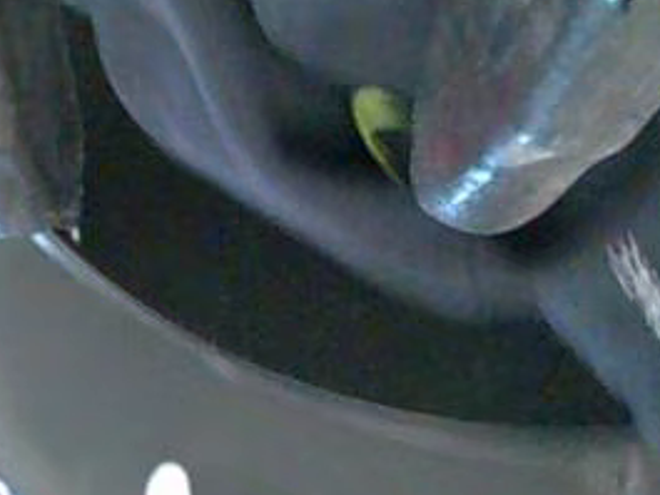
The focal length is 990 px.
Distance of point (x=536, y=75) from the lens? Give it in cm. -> 7.8 cm
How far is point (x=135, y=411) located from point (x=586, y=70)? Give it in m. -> 0.351 m
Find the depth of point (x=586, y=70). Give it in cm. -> 7.4 cm
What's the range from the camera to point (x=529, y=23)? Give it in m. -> 0.076 m
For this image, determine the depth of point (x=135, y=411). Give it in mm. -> 401 mm
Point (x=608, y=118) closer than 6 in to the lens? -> Yes
